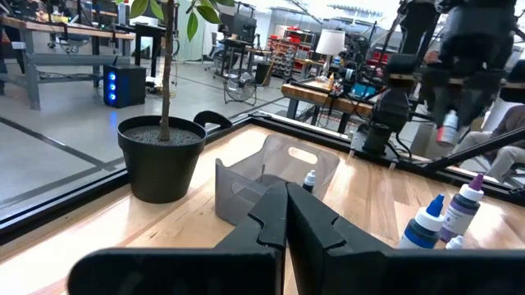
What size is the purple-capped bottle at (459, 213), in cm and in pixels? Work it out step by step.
Actual size ≈ 12.2 cm
Endpoints: (445, 241), (481, 174)
Size in pixels = √((481 − 445)² + (241 − 174)²) = 76 px
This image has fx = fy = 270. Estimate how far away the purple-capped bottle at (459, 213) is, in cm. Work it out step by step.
Depth = focal length × actual size / size in pixels = 270 × 12.2 / 76 = 43.3 cm
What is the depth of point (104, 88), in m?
2.906
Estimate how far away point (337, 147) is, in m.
0.743
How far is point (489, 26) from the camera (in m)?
0.322
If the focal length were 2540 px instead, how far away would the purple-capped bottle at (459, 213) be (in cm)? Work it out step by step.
Depth = focal length × actual size / size in pixels = 2540 × 12.2 / 76 = 407.7 cm
